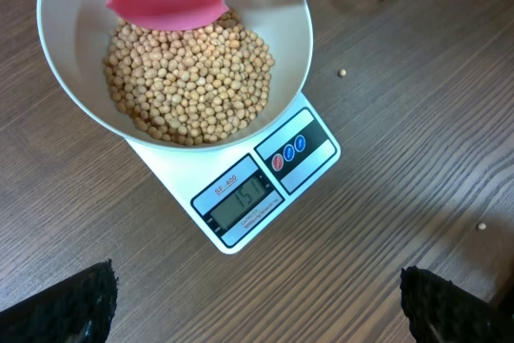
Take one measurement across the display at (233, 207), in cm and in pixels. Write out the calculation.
Physical span ~ 5.1 cm
Edges: (217, 222), (260, 184)
Span in pixels = sqrt((260 - 217)**2 + (222 - 184)**2) = 57 px
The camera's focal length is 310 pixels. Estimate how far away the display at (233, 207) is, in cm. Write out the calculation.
Depth = focal length * physical span / span in pixels = 310 * 5.1 / 57 = 27.7 cm
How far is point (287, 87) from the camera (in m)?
0.223
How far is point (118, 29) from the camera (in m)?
0.237
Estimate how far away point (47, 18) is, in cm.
17.6
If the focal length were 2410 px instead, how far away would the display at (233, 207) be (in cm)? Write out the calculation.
Depth = focal length * physical span / span in pixels = 2410 * 5.1 / 57 = 215.6 cm
